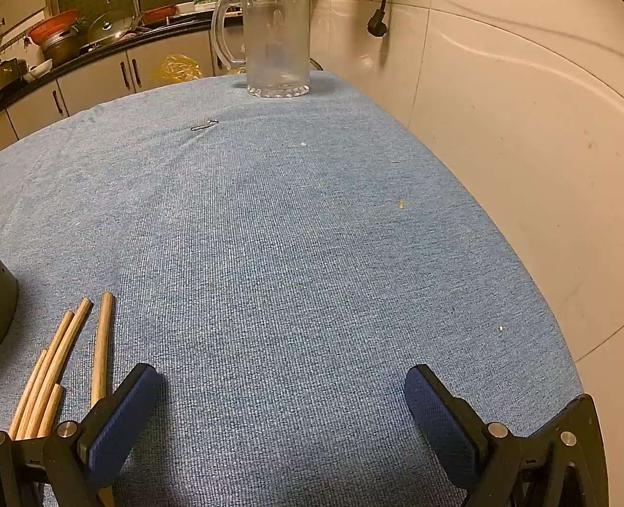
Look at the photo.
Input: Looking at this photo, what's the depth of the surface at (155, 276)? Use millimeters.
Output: Approximately 127 mm
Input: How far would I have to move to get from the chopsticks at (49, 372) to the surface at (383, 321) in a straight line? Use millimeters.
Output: Approximately 153 mm
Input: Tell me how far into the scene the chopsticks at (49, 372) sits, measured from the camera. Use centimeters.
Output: Approximately 8.3 cm
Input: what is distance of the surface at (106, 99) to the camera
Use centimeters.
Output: Approximately 94.7 cm
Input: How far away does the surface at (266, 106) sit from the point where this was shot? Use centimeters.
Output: Approximately 27.6 cm
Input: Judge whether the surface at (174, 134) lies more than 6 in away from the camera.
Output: Yep
